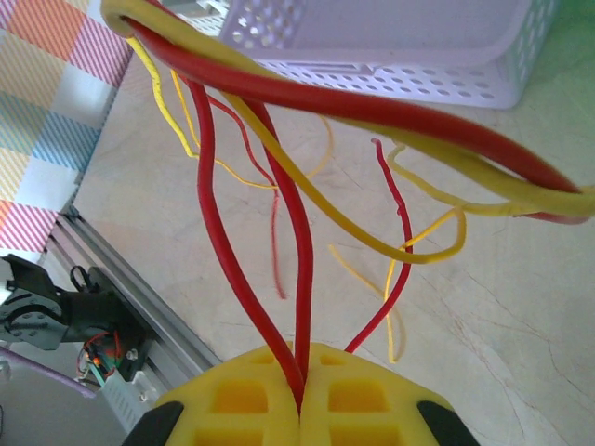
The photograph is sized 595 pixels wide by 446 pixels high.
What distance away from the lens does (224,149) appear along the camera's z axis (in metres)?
0.428

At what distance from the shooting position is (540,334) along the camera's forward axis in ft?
0.696

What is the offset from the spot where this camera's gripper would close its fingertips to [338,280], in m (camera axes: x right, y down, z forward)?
(0.036, 0.011, 0.208)

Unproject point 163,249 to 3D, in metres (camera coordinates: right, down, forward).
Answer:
(-0.164, 0.032, 0.459)

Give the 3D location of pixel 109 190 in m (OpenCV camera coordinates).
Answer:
(-0.297, -0.054, 0.586)

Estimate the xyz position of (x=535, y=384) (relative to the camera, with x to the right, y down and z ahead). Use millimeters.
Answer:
(140, 92, 209)

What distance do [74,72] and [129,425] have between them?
577 mm

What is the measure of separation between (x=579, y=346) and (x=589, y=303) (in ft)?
0.080

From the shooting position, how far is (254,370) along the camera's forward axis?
0.248 feet

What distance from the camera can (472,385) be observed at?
0.227 m

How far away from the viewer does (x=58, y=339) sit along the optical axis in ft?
1.360

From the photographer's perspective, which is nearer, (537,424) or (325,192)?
(537,424)

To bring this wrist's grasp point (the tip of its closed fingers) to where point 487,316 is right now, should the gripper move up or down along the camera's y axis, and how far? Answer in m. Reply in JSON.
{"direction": "down", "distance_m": 0.023}

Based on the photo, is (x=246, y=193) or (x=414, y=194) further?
(x=246, y=193)

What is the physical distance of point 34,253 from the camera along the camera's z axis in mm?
690

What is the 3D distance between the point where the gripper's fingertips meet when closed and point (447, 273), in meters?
0.189

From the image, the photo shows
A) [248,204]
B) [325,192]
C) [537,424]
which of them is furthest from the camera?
[248,204]

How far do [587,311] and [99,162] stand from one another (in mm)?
680

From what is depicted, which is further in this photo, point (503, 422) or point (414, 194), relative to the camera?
point (414, 194)

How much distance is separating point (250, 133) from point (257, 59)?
0.116 m

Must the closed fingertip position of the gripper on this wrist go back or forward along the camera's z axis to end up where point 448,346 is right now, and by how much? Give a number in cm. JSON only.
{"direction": "forward", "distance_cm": 14.8}

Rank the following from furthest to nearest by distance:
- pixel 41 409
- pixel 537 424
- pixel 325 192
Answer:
pixel 41 409 > pixel 325 192 > pixel 537 424

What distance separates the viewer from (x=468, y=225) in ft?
0.817

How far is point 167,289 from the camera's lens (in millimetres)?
436

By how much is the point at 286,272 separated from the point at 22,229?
589mm

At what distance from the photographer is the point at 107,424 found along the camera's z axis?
17.95 inches

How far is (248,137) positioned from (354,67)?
0.187 metres
